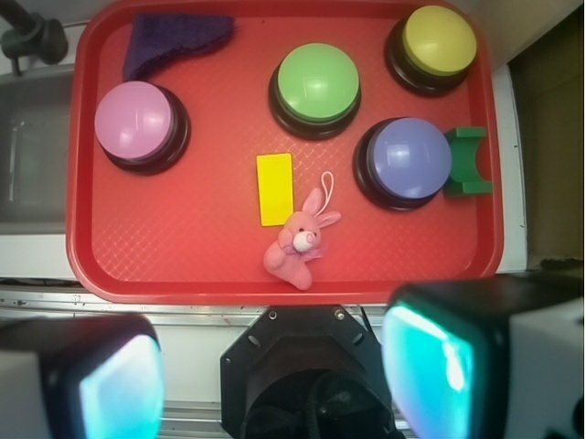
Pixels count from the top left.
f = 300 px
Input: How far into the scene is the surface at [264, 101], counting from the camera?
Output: 0.288 metres
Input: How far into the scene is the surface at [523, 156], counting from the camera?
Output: 0.300 metres
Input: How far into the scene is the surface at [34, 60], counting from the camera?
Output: 0.290 metres
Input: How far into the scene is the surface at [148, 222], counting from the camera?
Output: 0.280 metres
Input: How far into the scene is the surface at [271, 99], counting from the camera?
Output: 0.274 metres
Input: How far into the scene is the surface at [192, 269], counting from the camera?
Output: 0.278 metres
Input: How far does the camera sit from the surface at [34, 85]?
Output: 0.289 metres
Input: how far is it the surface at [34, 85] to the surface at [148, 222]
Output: 0.196 metres
